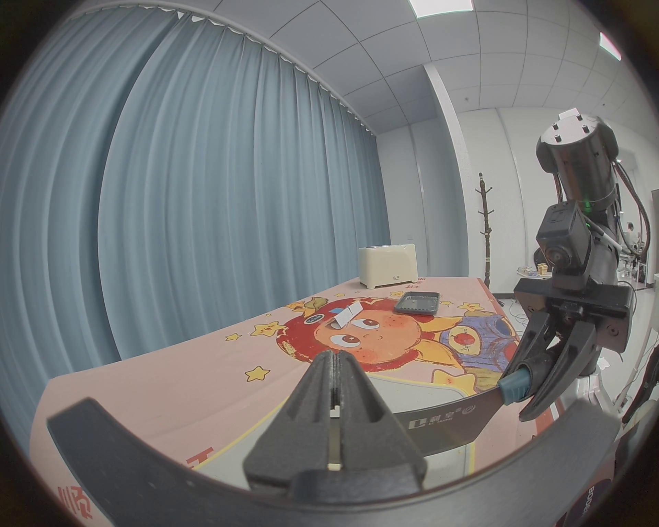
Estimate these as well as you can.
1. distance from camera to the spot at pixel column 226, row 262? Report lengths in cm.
That's 86.3 cm.
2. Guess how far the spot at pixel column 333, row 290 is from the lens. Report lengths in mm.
I'd estimate 713 mm.
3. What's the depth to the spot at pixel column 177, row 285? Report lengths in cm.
Estimated at 68.4 cm.
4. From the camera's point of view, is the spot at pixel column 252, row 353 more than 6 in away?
Yes
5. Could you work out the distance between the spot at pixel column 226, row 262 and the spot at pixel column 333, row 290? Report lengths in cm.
Around 59.4 cm.
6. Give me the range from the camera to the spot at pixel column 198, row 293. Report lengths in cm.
73.4 cm, roughly.
